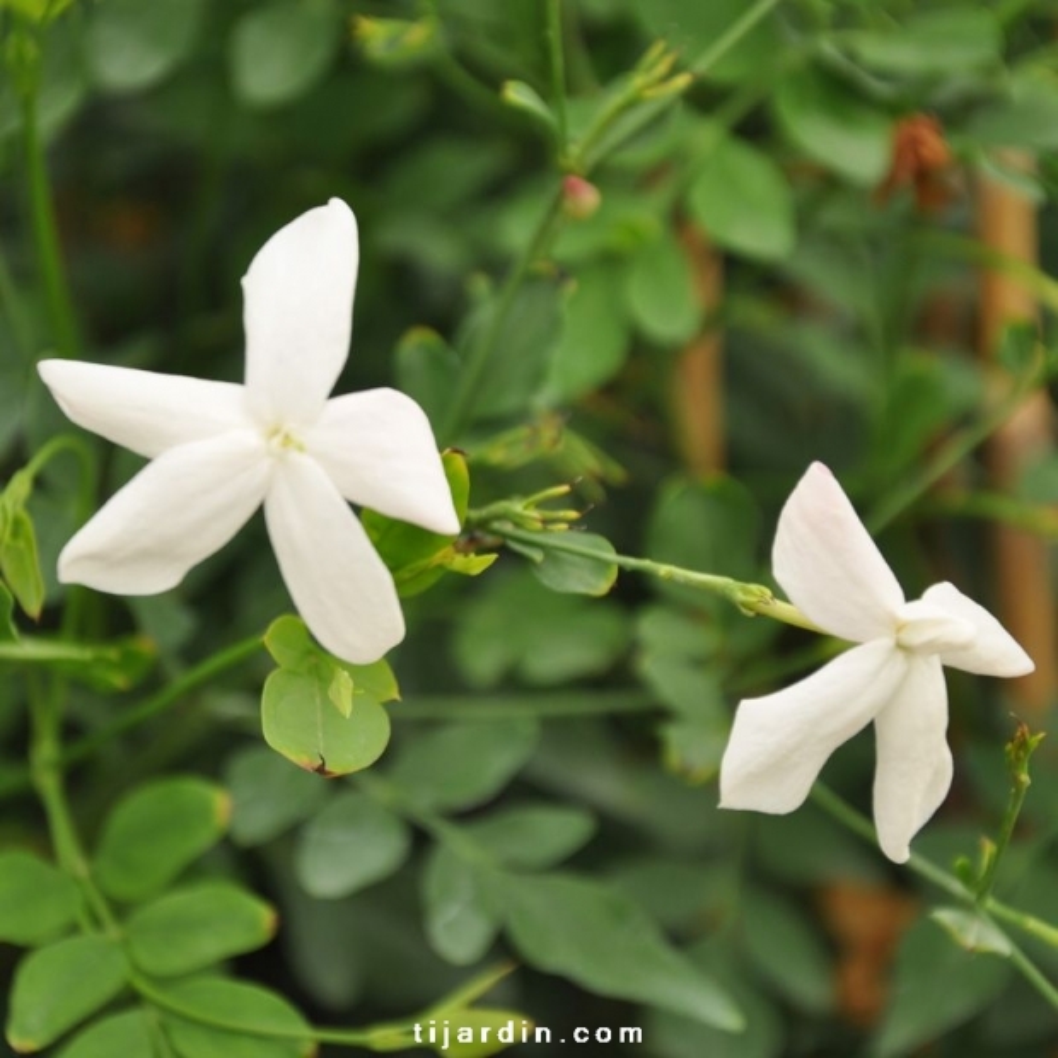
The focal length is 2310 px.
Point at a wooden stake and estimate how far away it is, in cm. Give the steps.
Position in the image: (1019, 437)
Endpoints: (1004, 156), (1034, 714)
Size in the image = √((1034 - 1004)² + (714 - 156)²) = 559 px
Actual size ≈ 7.8 cm
Depth = focal length × actual size / size in the image = 2310 × 7.8 / 559 = 32.2 cm
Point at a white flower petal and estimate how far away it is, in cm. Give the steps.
Position in the image: (301, 314)
Endpoints: (275, 425), (331, 198)
Size in the image = √((331 - 275)² + (425 - 198)²) = 234 px
Actual size ≈ 1.9 cm
Depth = focal length × actual size / size in the image = 2310 × 1.9 / 234 = 18.8 cm
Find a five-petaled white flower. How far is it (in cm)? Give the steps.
Position in the image: (265, 451)
Endpoints: (169, 587), (343, 205)
Size in the image = √((343 - 169)² + (587 - 205)²) = 420 px
Actual size ≈ 3.4 cm
Depth = focal length × actual size / size in the image = 2310 × 3.4 / 420 = 18.7 cm
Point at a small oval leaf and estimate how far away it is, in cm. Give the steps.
Position in the image: (197, 929)
Endpoints: (128, 944), (273, 912)
Size in the image = √((273 - 128)² + (944 - 912)²) = 148 px
Actual size ≈ 1.5 cm
Depth = focal length × actual size / size in the image = 2310 × 1.5 / 148 = 23.4 cm
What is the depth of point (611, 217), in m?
0.282
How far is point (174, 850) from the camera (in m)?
0.242
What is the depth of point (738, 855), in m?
0.295
